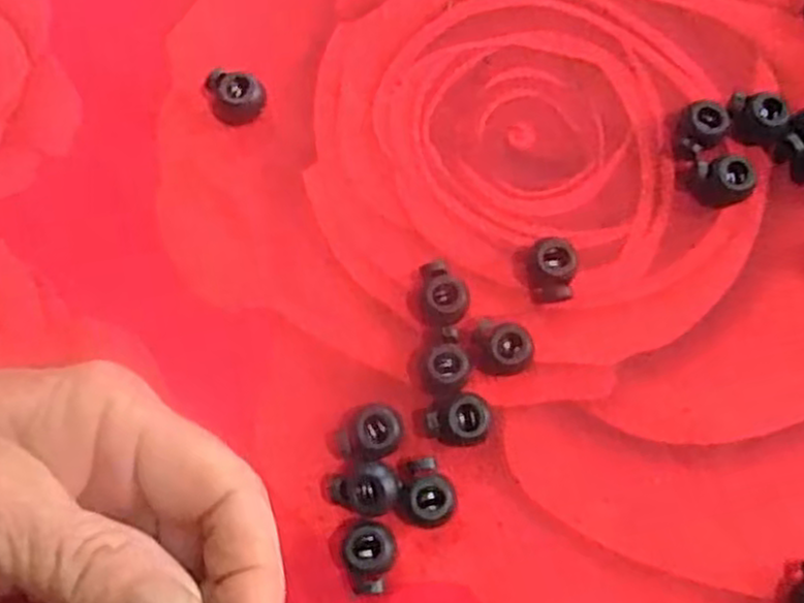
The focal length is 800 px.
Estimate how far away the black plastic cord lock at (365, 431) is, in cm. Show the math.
Edge pixels: (335, 434), (404, 434)
Real size ≈ 2.0 cm
Size in pixels = 404 − 335 = 69 px
Depth = focal length × real size ÷ size in pixels = 800 × 2.0 ÷ 69 = 23.2 cm
